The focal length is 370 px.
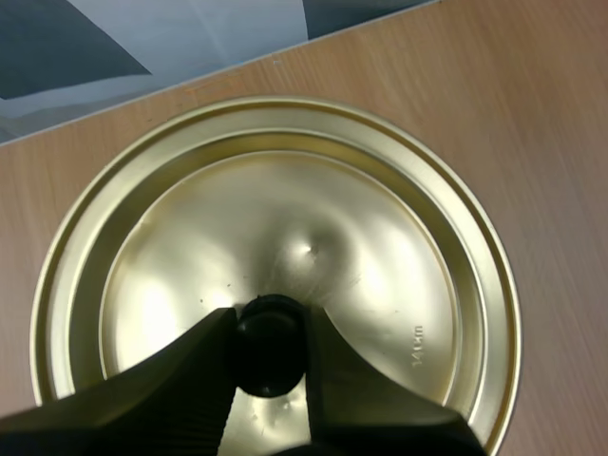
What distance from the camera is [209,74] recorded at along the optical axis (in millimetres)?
279

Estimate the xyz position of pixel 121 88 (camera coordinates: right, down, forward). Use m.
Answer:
(-0.168, -0.123, 0.325)

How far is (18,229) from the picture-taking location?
0.283 m

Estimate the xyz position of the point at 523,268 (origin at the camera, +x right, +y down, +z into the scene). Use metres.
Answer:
(0.142, 0.028, 0.245)

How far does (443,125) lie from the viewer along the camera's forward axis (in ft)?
0.848

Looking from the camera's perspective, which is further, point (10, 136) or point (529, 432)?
point (10, 136)

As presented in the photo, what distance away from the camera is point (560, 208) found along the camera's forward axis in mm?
245

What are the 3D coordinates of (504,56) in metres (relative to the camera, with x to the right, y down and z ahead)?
(0.137, -0.121, 0.258)

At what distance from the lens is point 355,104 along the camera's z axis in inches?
10.48

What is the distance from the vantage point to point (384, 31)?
269 mm

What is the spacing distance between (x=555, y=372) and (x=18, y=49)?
443 millimetres

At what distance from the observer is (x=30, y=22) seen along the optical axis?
9.85 inches

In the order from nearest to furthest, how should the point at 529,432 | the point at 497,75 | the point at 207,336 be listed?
the point at 207,336 → the point at 529,432 → the point at 497,75

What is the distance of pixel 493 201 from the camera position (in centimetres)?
25.0

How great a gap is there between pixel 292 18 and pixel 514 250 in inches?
8.77

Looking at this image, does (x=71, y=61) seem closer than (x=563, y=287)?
No

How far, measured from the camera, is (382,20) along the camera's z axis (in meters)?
0.270

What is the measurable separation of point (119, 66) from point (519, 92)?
30.8 cm

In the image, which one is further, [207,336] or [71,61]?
[71,61]

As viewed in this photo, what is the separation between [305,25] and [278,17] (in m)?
0.021

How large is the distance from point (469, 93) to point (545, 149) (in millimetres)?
64

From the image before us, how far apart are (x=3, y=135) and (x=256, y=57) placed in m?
0.283

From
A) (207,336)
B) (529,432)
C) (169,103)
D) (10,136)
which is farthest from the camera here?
(10,136)
